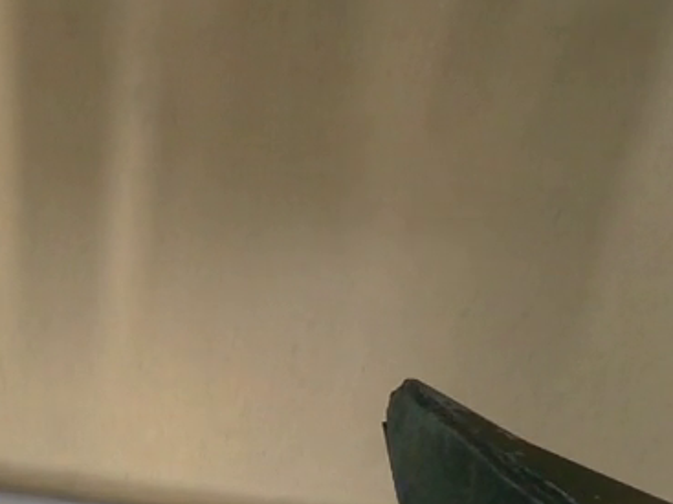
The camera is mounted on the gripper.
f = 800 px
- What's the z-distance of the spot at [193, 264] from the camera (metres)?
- Around 0.208 m
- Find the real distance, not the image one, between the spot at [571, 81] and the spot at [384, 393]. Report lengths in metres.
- Around 0.090 m
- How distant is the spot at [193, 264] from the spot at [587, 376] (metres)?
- Around 0.105 m
